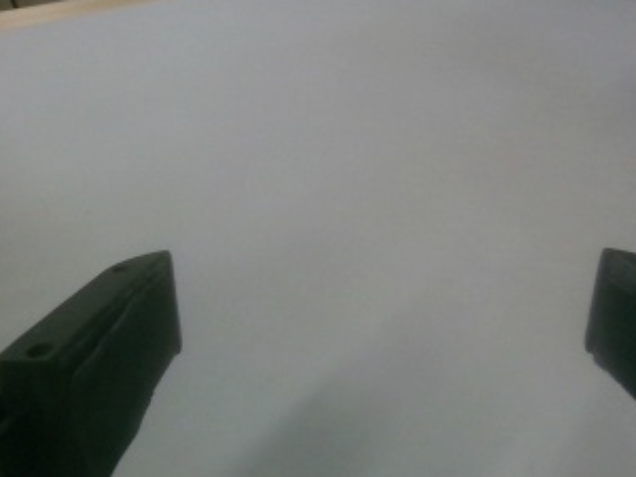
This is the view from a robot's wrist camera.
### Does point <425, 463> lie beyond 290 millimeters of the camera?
nope

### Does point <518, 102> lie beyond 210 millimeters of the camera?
yep

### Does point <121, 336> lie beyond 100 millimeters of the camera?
nope

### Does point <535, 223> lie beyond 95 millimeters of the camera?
yep

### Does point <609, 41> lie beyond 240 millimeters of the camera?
yep

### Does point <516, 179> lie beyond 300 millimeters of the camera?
nope

